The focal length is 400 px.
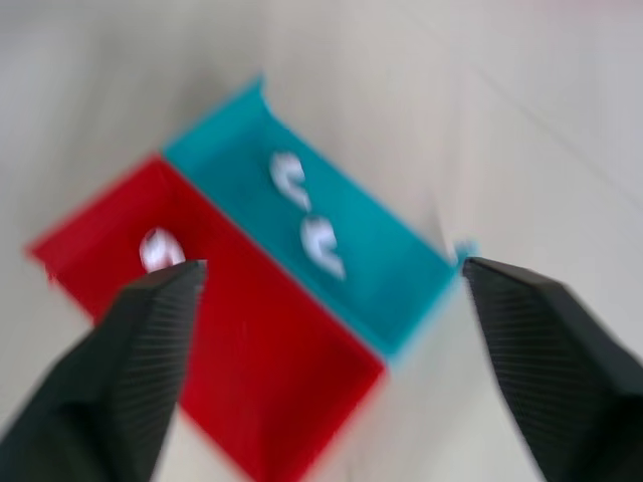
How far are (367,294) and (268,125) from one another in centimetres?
11.9

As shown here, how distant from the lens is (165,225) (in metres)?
0.208

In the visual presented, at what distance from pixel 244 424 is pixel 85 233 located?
11.7cm

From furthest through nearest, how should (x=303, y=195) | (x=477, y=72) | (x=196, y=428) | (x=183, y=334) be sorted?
(x=477, y=72) > (x=303, y=195) > (x=196, y=428) > (x=183, y=334)

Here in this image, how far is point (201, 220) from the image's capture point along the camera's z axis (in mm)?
211

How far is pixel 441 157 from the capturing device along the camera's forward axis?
0.871 feet

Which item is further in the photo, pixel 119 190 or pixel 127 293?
pixel 119 190

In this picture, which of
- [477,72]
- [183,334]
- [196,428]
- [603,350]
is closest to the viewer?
[603,350]

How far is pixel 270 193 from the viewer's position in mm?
227

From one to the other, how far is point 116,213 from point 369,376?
0.146 metres

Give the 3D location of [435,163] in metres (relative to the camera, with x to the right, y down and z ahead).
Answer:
(0.079, -0.051, 0.263)

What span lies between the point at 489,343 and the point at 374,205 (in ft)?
0.498

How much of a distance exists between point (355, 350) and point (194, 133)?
0.139m

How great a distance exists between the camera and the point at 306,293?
0.645 feet

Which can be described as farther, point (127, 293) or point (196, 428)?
point (196, 428)

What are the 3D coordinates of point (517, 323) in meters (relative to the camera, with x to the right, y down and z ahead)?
(0.039, 0.016, 0.077)

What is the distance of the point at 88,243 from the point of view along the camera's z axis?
0.631ft

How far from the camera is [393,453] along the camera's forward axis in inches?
7.11

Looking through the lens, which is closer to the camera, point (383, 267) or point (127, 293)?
point (127, 293)

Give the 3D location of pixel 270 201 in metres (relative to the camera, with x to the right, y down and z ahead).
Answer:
(-0.025, -0.022, 0.225)

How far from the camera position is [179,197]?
8.26 inches

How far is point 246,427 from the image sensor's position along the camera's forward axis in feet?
0.591

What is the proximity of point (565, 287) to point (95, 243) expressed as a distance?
201 mm
